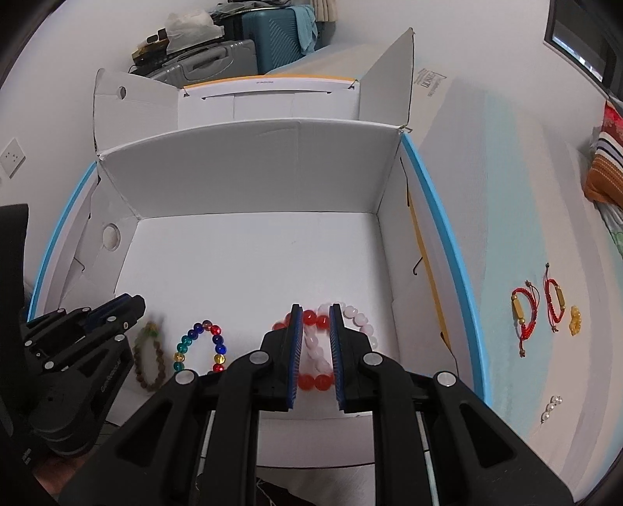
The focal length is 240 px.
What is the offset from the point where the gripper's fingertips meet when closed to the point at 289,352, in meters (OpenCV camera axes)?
(-0.011, -0.001, -0.049)

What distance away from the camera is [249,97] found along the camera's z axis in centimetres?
35.2

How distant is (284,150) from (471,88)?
977 millimetres

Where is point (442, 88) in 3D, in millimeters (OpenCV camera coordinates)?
(442, -582, 613)

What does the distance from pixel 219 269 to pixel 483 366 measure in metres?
0.244

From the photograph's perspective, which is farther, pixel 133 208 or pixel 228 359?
pixel 133 208

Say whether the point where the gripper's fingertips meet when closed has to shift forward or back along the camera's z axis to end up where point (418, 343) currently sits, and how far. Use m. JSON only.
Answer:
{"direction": "forward", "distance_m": 0.034}

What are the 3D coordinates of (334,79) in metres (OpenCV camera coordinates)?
(0.030, -0.315, 0.349)

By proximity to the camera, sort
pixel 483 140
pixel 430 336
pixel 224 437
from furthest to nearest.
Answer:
pixel 483 140, pixel 430 336, pixel 224 437

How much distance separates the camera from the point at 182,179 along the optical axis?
0.225 meters

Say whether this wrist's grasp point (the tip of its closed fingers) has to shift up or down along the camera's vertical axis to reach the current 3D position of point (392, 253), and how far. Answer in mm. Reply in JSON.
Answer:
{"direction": "up", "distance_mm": 37}

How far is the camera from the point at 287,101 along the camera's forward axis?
361mm

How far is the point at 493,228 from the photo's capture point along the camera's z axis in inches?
11.32

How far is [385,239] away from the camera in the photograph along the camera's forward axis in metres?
0.256

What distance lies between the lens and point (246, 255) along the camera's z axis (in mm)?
250

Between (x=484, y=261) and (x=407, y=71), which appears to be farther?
(x=484, y=261)

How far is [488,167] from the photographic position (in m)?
0.385

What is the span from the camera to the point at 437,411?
5.3 centimetres

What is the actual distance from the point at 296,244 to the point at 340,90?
30.6 centimetres

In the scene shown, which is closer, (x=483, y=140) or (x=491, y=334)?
(x=491, y=334)

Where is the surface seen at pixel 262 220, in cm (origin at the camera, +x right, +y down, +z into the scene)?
(-6.5, -3.9, 27.5)

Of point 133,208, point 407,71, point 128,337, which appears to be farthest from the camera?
point 133,208

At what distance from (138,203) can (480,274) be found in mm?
442

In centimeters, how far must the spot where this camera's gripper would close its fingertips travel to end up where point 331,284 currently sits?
10.8

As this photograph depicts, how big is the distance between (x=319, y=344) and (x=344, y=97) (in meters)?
0.398

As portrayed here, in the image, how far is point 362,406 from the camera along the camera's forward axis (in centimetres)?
6.2

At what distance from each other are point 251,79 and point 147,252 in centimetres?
33.9
